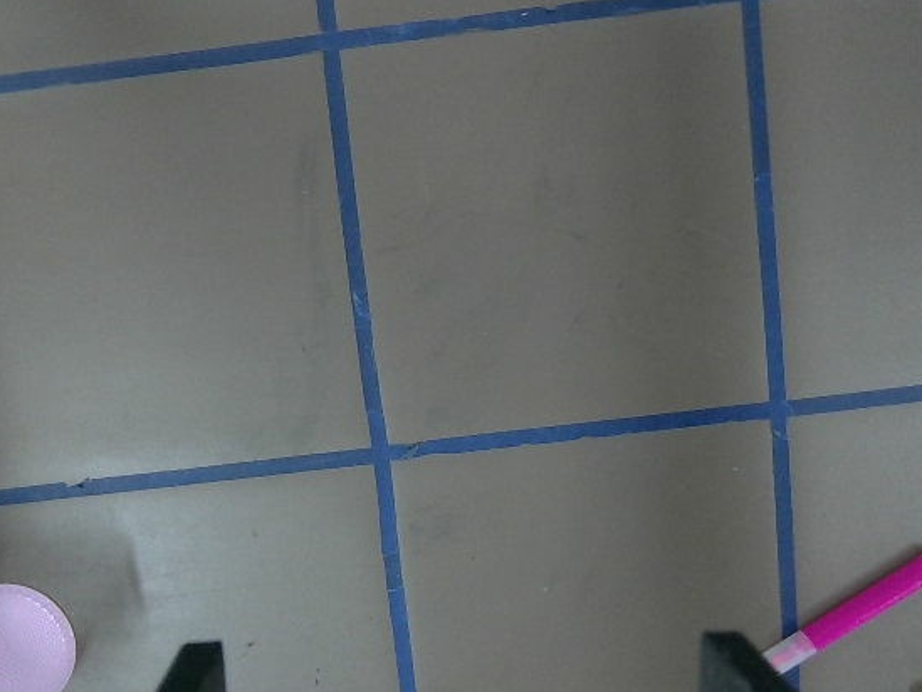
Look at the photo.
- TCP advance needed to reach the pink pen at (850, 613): 30.3cm
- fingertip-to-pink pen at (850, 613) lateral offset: Right 26.1cm
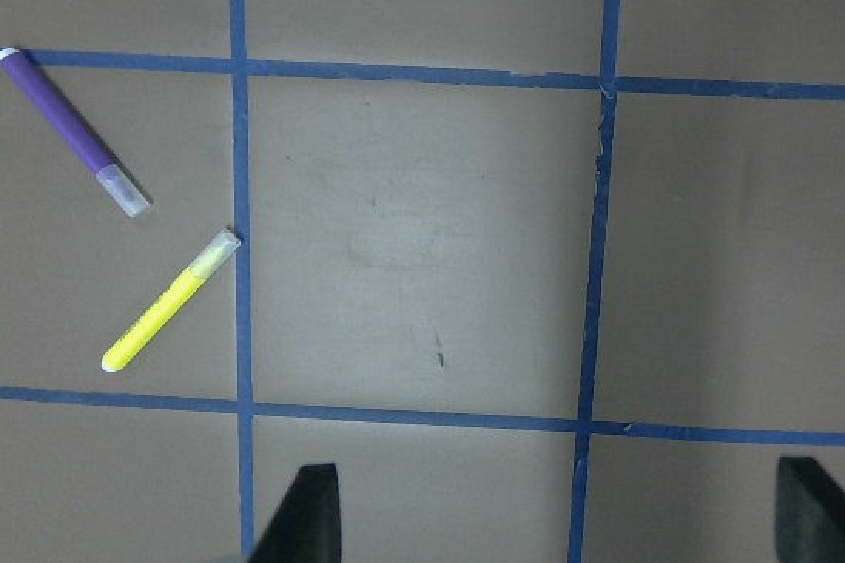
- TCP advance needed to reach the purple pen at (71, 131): 31.6cm
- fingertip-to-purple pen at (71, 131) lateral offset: Left 29.4cm
